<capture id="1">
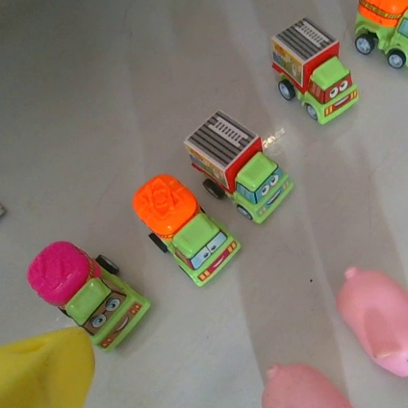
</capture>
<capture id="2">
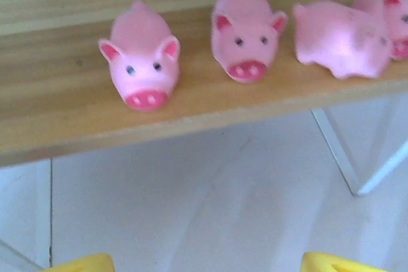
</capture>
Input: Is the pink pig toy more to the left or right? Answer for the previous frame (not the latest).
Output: right
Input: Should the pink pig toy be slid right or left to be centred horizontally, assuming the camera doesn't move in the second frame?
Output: right
